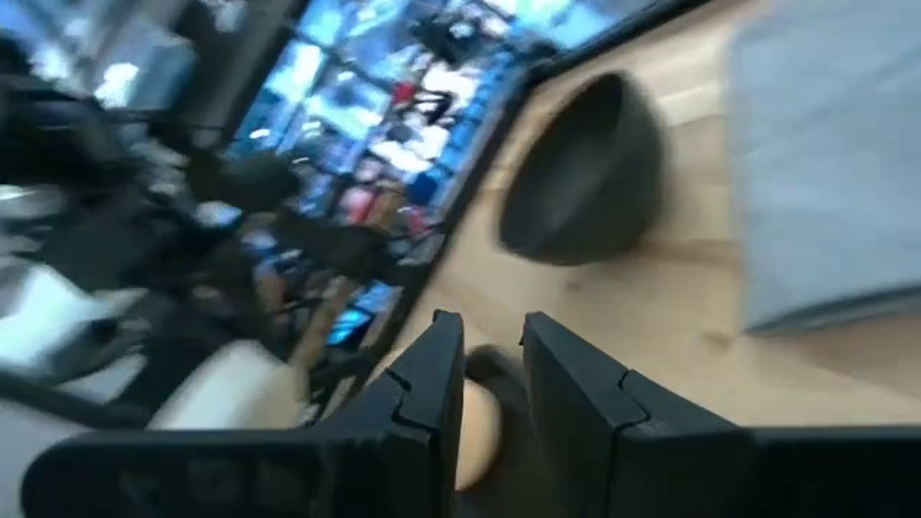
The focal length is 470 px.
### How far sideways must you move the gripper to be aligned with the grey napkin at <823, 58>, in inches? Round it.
right: 7

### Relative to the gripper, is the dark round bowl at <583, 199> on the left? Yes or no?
no

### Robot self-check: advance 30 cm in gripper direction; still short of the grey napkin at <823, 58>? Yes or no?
no

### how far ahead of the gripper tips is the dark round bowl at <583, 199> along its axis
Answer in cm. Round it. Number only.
17

